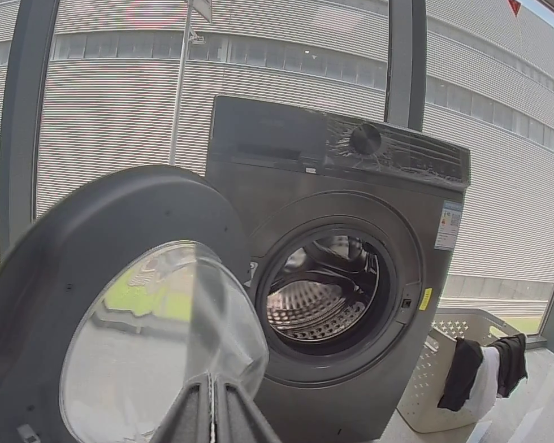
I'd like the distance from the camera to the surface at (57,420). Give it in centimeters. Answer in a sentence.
The distance between the lens and the surface at (57,420) is 19.2 centimeters.
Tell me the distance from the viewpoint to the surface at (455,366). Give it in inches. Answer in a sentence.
Relative to the camera, the surface at (455,366) sits at a depth of 28.5 inches.
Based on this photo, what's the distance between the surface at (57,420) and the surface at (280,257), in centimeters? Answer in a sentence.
The distance from the surface at (57,420) to the surface at (280,257) is 45.3 centimeters.
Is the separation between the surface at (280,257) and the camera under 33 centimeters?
Nope.
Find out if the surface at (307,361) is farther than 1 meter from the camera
Nope.
